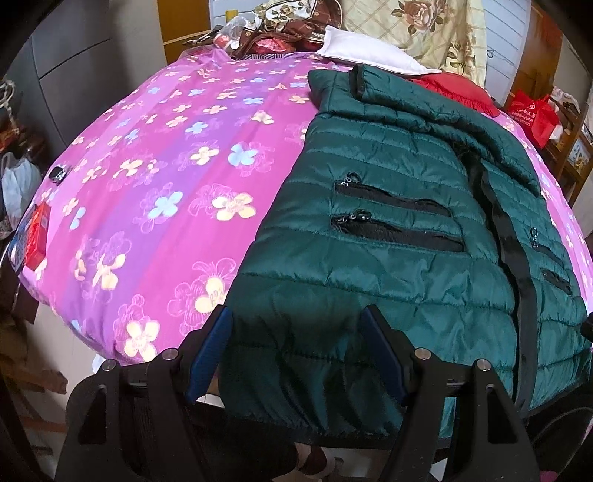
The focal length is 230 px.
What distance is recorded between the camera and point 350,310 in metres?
0.123

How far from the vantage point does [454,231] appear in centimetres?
15.7

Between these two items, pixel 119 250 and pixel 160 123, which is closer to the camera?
pixel 119 250

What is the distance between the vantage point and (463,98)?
0.454m

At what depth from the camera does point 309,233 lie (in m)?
0.156

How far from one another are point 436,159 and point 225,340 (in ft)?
0.928

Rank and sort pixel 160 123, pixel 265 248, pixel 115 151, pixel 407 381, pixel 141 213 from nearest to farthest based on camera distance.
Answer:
1. pixel 407 381
2. pixel 265 248
3. pixel 141 213
4. pixel 115 151
5. pixel 160 123

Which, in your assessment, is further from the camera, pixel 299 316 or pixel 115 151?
pixel 115 151

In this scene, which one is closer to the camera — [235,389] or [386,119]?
[235,389]

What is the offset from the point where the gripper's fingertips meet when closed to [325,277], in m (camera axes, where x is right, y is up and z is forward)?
(0.017, 0.017, 0.004)

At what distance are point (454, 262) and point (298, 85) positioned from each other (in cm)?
46.4

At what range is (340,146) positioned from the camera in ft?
0.717

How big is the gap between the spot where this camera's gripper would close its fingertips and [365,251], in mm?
58

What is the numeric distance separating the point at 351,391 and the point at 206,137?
0.335 m

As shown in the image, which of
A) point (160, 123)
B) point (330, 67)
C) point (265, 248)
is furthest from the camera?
point (330, 67)

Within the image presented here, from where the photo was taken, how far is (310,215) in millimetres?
165

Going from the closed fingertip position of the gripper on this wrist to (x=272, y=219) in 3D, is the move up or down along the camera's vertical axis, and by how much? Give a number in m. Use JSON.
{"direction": "up", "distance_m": 0.056}

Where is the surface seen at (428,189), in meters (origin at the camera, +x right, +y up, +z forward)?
(0.129, 0.058, 0.191)

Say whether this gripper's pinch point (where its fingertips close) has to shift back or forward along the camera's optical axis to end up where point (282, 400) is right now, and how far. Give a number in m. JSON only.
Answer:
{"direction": "back", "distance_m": 0.030}

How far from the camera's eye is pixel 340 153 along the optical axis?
0.213 m

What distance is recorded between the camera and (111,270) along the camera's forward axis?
0.547 ft

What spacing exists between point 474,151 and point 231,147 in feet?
1.166

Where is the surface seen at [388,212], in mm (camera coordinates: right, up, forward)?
(73, 29, 172)

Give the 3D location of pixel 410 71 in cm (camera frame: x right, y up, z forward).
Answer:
(37.5, 58.8, 51.1)

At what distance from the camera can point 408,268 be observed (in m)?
0.136

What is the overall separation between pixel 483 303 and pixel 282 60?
2.685ft

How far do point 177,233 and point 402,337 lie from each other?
0.197 meters
